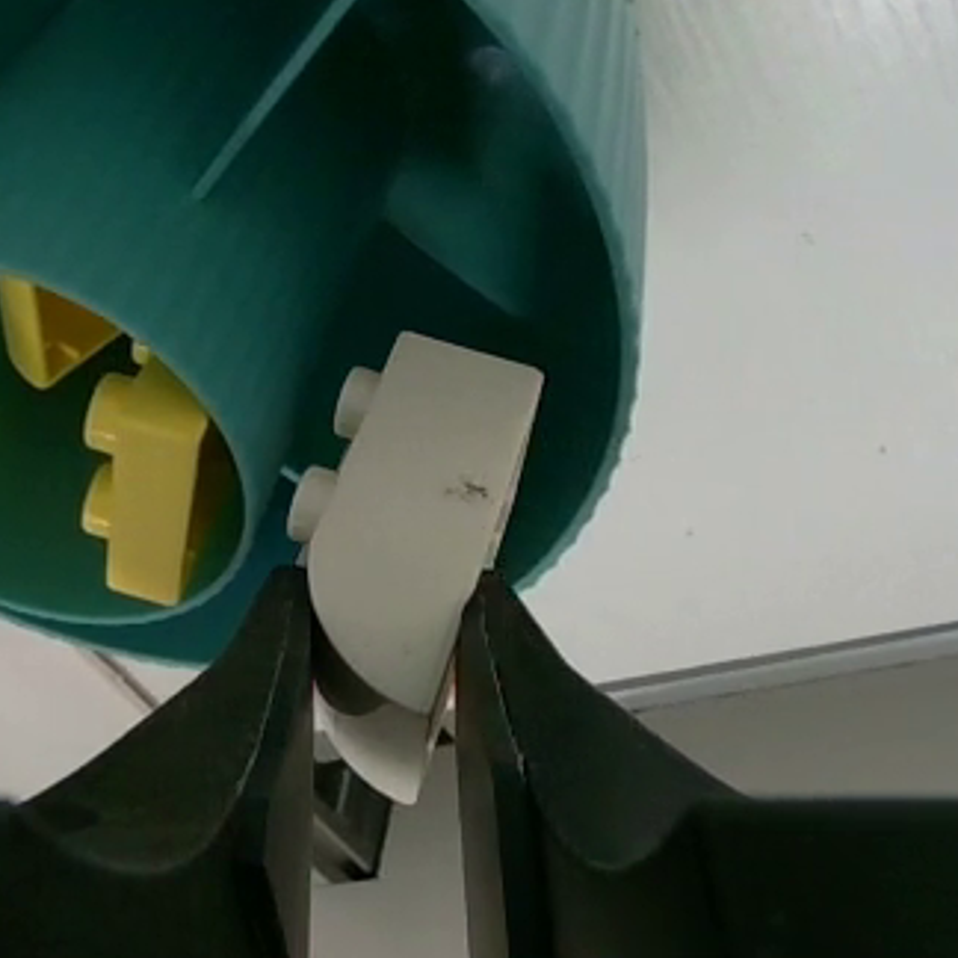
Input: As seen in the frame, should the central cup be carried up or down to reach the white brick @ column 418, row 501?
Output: down
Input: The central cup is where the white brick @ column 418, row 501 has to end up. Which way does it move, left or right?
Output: left
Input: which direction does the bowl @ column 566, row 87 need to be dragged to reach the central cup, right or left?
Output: left
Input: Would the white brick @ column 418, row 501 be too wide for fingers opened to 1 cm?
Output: yes
